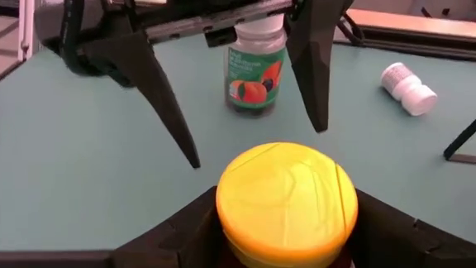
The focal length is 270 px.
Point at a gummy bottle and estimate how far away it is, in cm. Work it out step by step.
Location: (255, 54)
Edges: (224, 64), (282, 64)
Apparent size = 282 - 224 = 58 px
Real size ≈ 5.6 cm
Distance = focal length * real size / apparent size = 270 * 5.6 / 58 = 26.1 cm
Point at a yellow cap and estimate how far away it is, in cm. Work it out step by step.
Location: (287, 199)
Edges: (222, 174), (343, 244)
Apparent size = sqrt((343 - 222)^2 + (244 - 174)^2) = 140 px
Real size ≈ 4.3 cm
Distance = focal length * real size / apparent size = 270 * 4.3 / 140 = 8.3 cm
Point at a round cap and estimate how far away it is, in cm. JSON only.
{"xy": [419, 99], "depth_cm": 31.0}
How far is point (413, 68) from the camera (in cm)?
38.9
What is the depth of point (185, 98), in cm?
31.5
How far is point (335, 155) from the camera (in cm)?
27.8
